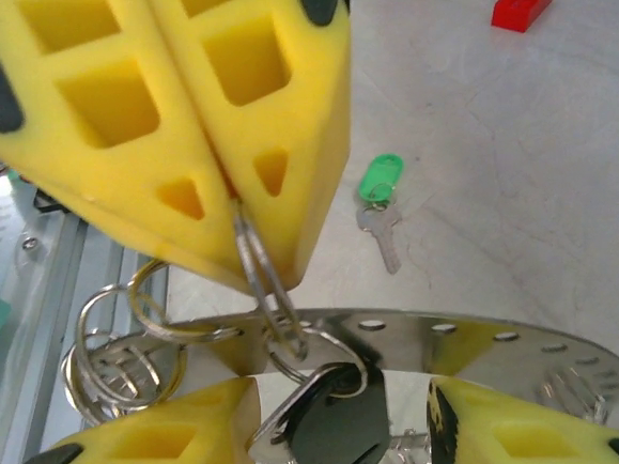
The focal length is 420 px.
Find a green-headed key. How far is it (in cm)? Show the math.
Position in the image: (380, 191)
Edge pixels: (365, 172), (395, 185)
Size in pixels = √((395 − 365)² + (185 − 172)²) = 33 px
Actual size ≈ 2.3 cm
Distance from the camera = focal length × actual size / size in pixels = 420 × 2.3 / 33 = 29.3 cm
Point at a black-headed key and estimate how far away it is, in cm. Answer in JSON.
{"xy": [341, 424], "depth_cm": 9.6}
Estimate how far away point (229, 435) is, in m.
0.069
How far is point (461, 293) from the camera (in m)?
0.232
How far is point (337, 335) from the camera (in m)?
0.082
